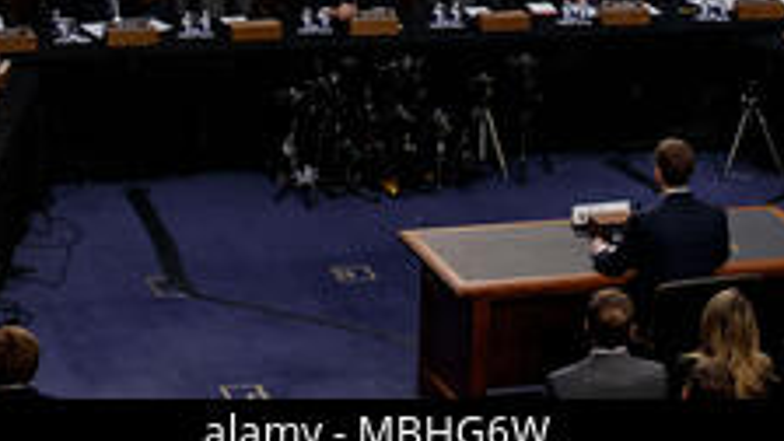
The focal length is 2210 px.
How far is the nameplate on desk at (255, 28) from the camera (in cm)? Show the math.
Edges: (229, 31), (284, 29)
Actual span ≈ 31.7 cm
Apparent span = sqrt((284 - 229)^2 + (31 - 29)^2) = 55 px
Distance from the camera = focal length * actual span / apparent span = 2210 * 31.7 / 55 = 1273.8 cm
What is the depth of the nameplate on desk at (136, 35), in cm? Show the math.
Edges: (105, 36), (160, 34)
Actual span ≈ 31.2 cm
Apparent span = sqrt((160 - 105)^2 + (36 - 34)^2) = 55 px
Distance from the camera = focal length * actual span / apparent span = 2210 * 31.2 / 55 = 1253.7 cm
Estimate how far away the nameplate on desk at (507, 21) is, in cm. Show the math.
Edges: (476, 22), (531, 20)
Actual span ≈ 32.5 cm
Apparent span = sqrt((531 - 476)^2 + (22 - 20)^2) = 55 px
Distance from the camera = focal length * actual span / apparent span = 2210 * 32.5 / 55 = 1305.9 cm
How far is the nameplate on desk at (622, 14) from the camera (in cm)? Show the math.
Edges: (598, 15), (652, 15)
Actual span ≈ 31.8 cm
Apparent span = 652 - 598 = 54 px
Distance from the camera = focal length * actual span / apparent span = 2210 * 31.8 / 54 = 1301.4 cm
